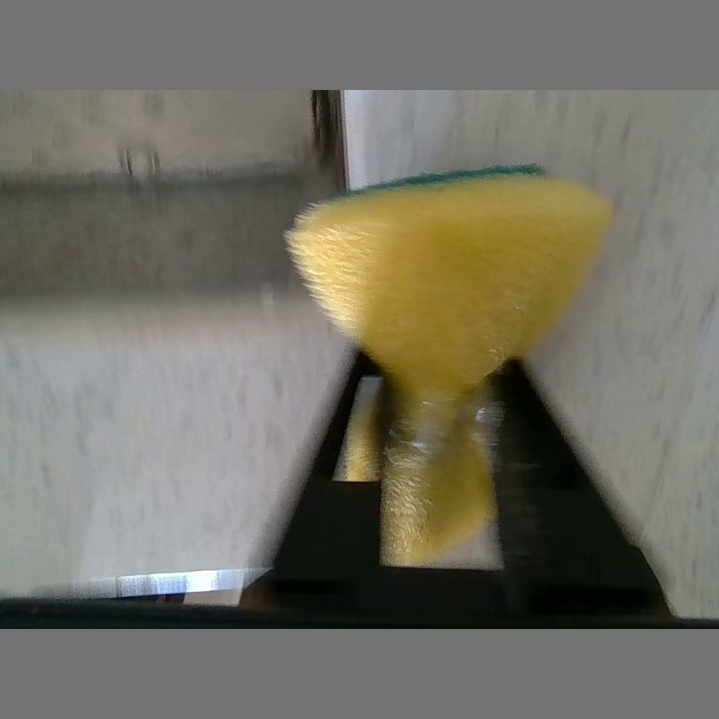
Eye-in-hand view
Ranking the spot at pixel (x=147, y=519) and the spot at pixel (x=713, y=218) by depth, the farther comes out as the spot at pixel (x=147, y=519).
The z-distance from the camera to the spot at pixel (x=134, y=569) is 17.3 centimetres.
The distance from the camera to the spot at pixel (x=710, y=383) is 13.6 centimetres.
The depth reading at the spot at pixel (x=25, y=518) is 16.2 centimetres.
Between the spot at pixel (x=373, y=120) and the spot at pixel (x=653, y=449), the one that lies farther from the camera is the spot at pixel (x=653, y=449).
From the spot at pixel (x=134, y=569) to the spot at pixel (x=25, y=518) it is 3.8 centimetres.
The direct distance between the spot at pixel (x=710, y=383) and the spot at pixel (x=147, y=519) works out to 18.2 centimetres.
